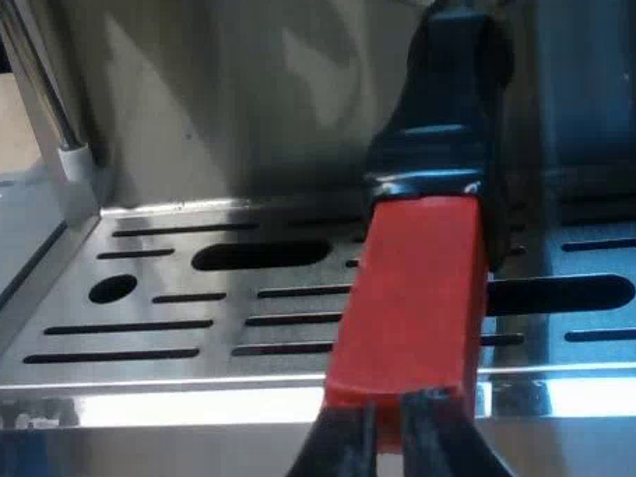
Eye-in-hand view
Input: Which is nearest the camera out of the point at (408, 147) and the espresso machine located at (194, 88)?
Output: point at (408, 147)
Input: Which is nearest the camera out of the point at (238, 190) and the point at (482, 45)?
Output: point at (482, 45)
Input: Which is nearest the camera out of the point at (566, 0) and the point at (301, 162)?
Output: point at (566, 0)
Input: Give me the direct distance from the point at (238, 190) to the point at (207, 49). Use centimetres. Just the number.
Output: 6.2
